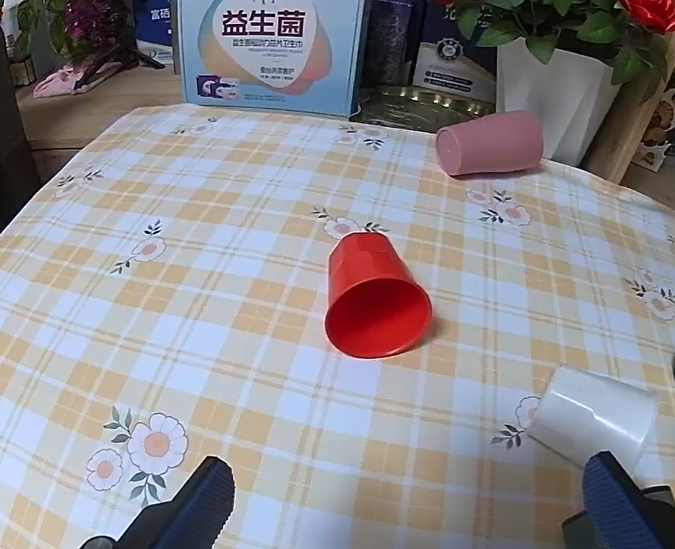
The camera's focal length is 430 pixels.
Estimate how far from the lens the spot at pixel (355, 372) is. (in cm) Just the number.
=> 27.0
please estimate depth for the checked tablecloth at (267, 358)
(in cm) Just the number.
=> 27.4
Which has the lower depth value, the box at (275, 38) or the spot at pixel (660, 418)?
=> spot at pixel (660, 418)
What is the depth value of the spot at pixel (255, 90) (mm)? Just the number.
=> 596
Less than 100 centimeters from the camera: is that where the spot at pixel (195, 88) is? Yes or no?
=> Yes
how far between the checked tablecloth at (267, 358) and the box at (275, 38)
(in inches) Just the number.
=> 18.3
